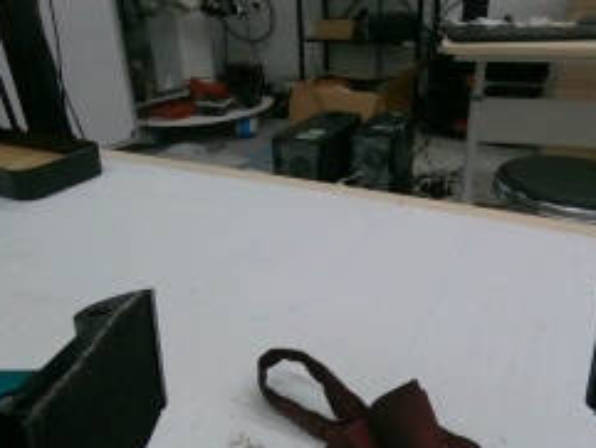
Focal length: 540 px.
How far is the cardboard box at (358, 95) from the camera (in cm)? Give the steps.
Physical span ≈ 63.6 cm
Opposite edges: (290, 105), (413, 88)
Apparent span = √((413 - 290)² + (105 - 88)²) = 124 px
Distance from the camera = focal length × physical span / apparent span = 540 × 63.6 / 124 = 277.0 cm
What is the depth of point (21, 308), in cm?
33.8
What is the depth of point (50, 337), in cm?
31.0
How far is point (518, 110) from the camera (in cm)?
177.8
